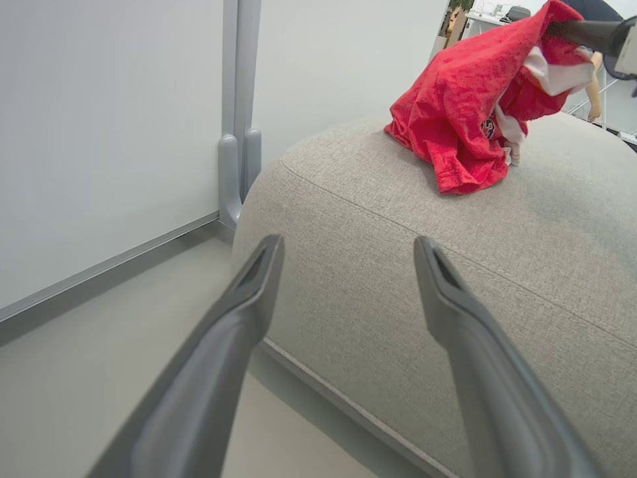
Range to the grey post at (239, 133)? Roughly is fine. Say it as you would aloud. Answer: Six hundred twenty-six millimetres
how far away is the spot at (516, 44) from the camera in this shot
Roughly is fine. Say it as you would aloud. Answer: Two hundred sixty-five millimetres
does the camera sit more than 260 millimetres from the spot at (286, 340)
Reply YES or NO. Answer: YES
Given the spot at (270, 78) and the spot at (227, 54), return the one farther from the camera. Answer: The spot at (270, 78)
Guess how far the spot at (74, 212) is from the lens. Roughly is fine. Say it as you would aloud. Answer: Four hundred forty-six millimetres
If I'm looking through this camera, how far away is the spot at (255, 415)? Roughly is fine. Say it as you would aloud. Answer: Four hundred fifty-two millimetres
